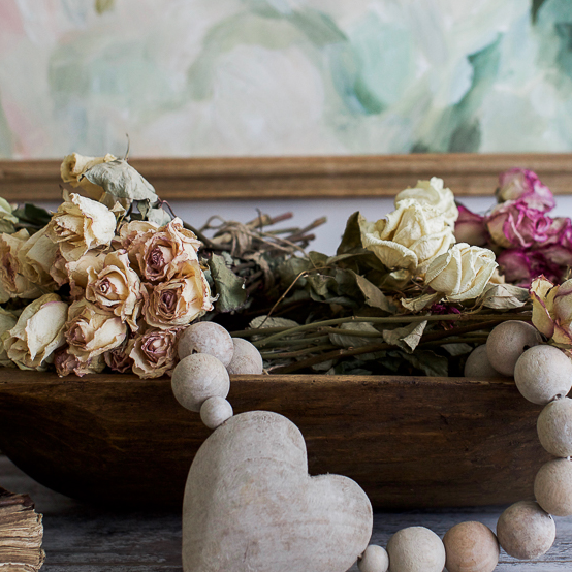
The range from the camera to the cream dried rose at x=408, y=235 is 60 cm.
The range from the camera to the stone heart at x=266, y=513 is 50 cm.
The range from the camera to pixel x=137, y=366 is 56 cm.
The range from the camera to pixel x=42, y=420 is 59 cm.
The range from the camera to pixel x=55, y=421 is 58 cm.
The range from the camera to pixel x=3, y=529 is 54 cm.
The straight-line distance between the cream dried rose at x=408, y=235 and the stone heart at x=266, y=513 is 21 cm.
